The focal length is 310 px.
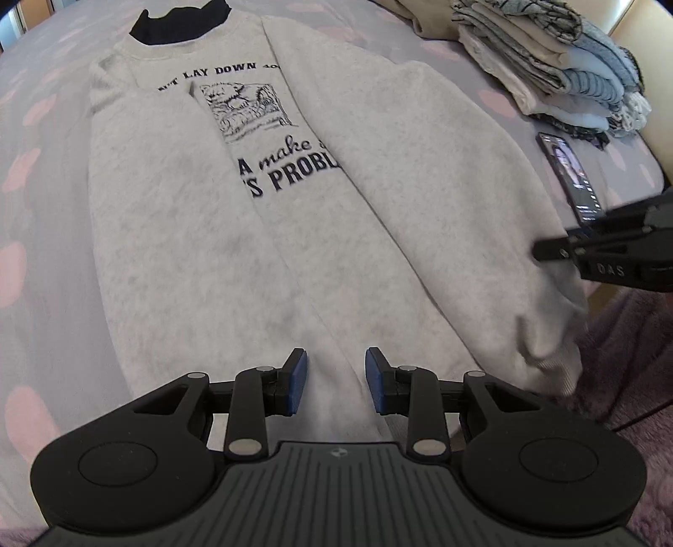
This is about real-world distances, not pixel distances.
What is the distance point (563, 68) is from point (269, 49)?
0.393 metres

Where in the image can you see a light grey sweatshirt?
(210, 236)

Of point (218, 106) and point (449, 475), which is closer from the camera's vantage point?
point (449, 475)

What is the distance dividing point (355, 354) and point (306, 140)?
188 millimetres

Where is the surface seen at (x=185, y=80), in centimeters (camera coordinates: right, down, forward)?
(-17.4, -23.3, 27.6)

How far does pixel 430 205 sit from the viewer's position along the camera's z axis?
238mm

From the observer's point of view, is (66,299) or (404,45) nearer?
(66,299)

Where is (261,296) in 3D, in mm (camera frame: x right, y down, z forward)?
(-46, 7, 188)

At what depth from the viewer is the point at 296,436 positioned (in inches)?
5.83

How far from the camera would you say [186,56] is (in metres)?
0.296

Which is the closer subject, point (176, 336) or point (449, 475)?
point (449, 475)

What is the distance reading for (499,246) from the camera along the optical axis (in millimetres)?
226

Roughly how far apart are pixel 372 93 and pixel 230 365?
0.937ft

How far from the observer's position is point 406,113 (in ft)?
0.917

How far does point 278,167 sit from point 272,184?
19 millimetres

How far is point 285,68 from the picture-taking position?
291mm

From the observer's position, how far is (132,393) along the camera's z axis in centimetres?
15.6

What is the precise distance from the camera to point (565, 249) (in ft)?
0.599
